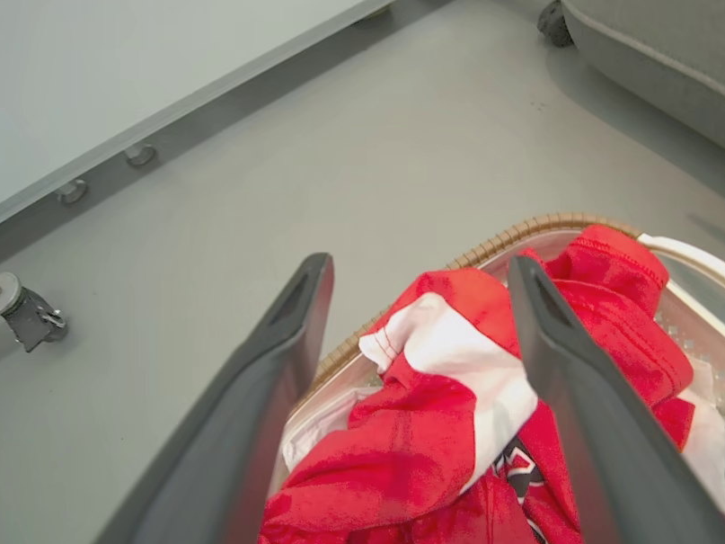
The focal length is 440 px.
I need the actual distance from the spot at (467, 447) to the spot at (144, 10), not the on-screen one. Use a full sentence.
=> Measured point to point, the spot at (467, 447) and the spot at (144, 10) are 49.8 cm apart.
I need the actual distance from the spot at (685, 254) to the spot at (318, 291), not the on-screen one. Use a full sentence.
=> Measured point to point, the spot at (685, 254) and the spot at (318, 291) are 23.5 cm apart.
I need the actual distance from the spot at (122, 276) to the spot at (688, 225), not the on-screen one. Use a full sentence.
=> Measured point to point, the spot at (122, 276) and the spot at (688, 225) are 61.1 cm apart.
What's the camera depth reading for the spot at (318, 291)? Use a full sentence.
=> From the lens, the spot at (318, 291) is about 9.3 cm away.
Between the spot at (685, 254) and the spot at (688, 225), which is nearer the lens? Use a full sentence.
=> In the depth comparison of the spot at (688, 225) and the spot at (685, 254), the closer one is the spot at (685, 254).
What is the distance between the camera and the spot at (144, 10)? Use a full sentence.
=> Along the camera's viewing axis, the spot at (144, 10) is 44.0 cm out.
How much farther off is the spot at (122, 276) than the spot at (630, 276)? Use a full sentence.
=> Relative to the spot at (630, 276), the spot at (122, 276) is further back by 29.4 cm.
